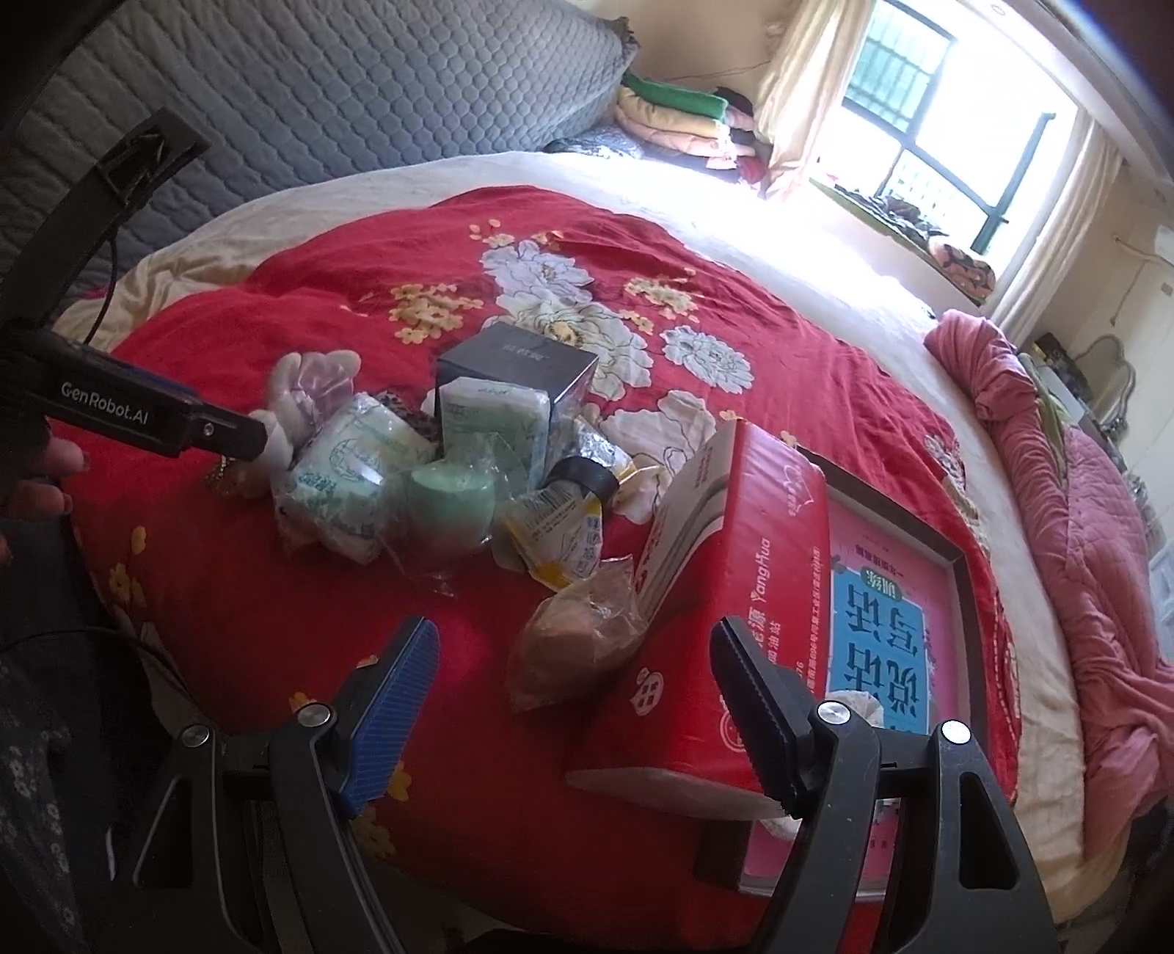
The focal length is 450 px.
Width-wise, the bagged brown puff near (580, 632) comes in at 40 mm.
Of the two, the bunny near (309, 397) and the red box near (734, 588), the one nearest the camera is the red box.
